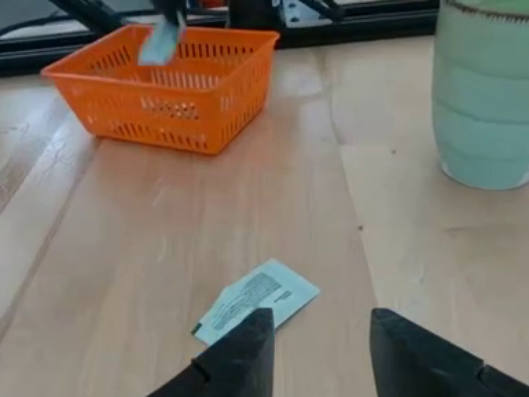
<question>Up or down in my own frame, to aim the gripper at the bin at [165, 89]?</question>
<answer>up</answer>
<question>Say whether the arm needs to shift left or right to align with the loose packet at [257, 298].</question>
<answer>left</answer>
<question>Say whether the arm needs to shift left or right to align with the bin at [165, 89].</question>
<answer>left</answer>
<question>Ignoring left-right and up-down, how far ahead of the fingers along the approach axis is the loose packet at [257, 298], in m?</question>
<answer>0.103</answer>
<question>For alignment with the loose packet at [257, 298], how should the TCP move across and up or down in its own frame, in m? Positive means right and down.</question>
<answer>(-0.020, 0.045)</answer>
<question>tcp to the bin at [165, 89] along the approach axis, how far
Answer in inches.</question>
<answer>8.6</answer>
